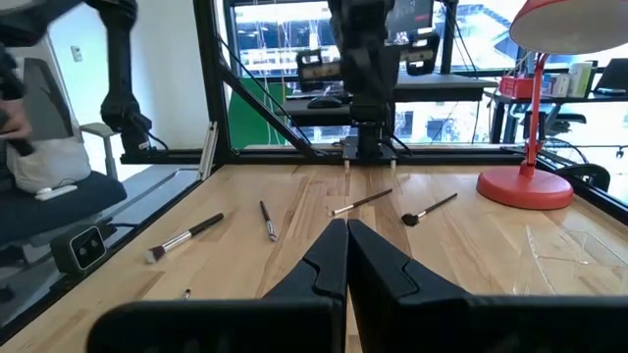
### As viewed from the wrist camera, by how much is the brush at (155, 253) above or below the gripper's line, in cm? Leave out the unit. Count up as positive.
-18.3

### Does the TCP fall short of the dark handle at (217, 219) after 10 cm along its heading? (Y/N)
Y

### left/right + up/down from the tool axis to the silver ferrule at (180, 239)
(in cm) Leave out the unit. Count right and up as positive.
-21.1, -18.7

### What's the horizontal offset of the dark handle at (217, 219) from the tool tip in this view, in cm? Leave out the unit. Positive means right.
-17.6

### How far is the brush at (155, 253) displaced sideways from the gripper fingers, in cm? Leave out the unit. Count right as positive.
-22.6

